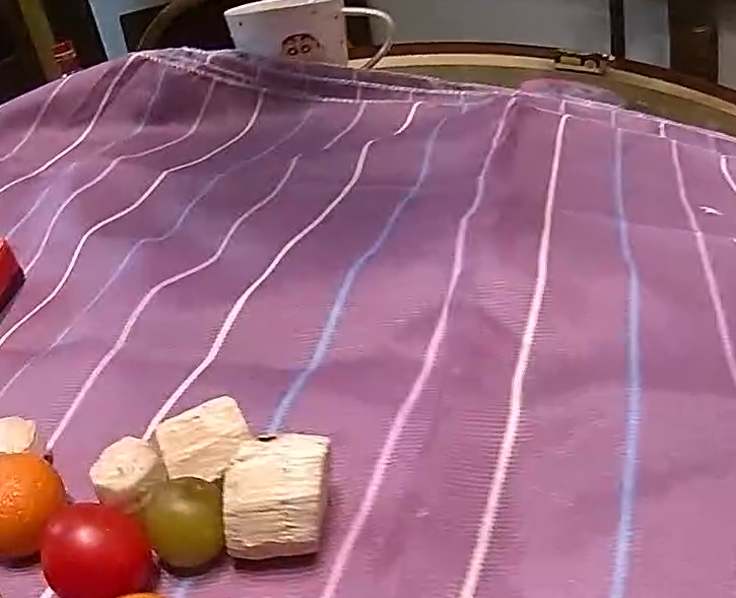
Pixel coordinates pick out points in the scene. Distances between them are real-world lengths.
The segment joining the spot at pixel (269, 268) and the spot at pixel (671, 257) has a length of 20.2 cm.
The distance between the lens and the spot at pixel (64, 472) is 20.2 cm.
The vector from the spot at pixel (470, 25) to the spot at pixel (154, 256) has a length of 140.8 cm.
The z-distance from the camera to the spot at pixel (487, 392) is 21.6 cm.
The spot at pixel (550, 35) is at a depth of 141.6 cm.
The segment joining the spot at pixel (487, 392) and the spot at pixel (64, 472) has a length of 15.6 cm.
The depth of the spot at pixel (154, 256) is 32.0 cm.
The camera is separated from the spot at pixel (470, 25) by 148.5 cm.
